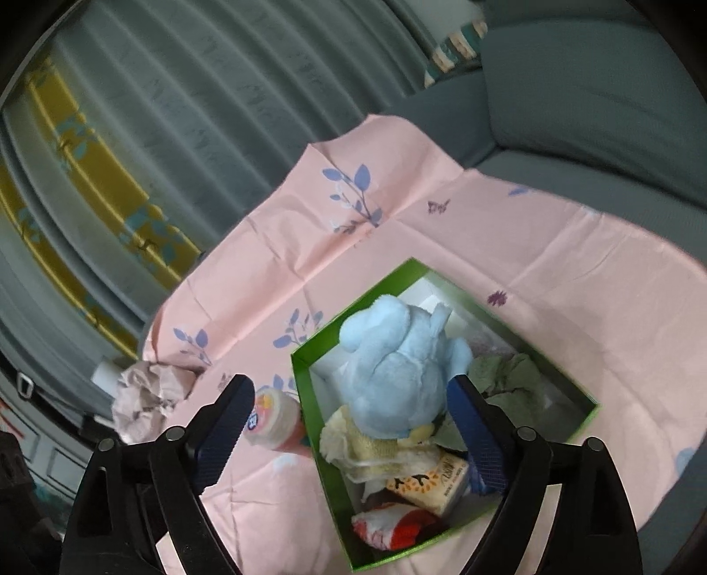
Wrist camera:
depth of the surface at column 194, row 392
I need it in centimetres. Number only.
61.0
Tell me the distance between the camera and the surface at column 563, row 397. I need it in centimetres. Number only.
15.9
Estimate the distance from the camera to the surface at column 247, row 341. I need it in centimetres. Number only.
61.9
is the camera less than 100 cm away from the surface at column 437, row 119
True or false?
True
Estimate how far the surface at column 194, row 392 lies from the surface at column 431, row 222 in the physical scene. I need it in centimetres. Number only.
69.9
